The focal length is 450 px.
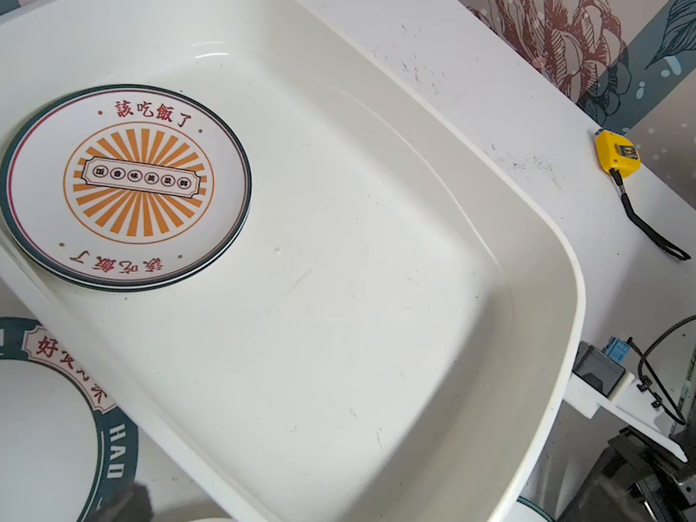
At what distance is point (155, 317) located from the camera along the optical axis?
0.352m

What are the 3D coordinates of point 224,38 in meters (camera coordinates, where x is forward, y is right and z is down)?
(0.463, -0.126, -0.215)

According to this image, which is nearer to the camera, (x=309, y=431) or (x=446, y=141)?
(x=309, y=431)

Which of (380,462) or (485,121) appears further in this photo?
(485,121)

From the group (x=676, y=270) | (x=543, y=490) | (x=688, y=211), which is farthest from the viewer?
(x=688, y=211)

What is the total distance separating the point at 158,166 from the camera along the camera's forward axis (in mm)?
391

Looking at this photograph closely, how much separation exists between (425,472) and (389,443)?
0.035 m

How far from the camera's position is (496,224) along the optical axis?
0.427 meters

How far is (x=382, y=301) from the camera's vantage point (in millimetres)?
413

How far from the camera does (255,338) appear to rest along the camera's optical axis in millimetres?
368

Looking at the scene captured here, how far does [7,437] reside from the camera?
0.299m

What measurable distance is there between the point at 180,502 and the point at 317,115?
34.6cm

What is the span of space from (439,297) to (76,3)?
383 mm

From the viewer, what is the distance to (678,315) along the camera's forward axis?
1.693 ft

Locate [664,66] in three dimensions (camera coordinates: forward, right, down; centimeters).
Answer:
(59.7, 43.8, -25.2)

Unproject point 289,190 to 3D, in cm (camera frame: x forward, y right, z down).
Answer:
(43.6, -5.5, -6.4)

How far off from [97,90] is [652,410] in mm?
505

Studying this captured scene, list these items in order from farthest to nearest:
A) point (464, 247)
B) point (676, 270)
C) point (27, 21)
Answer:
point (676, 270) → point (464, 247) → point (27, 21)

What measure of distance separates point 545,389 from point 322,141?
0.994 feet

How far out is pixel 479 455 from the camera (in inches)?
13.42

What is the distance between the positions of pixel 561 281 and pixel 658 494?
0.518 ft

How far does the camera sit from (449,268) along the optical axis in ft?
1.472

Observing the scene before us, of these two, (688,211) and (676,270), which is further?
(688,211)
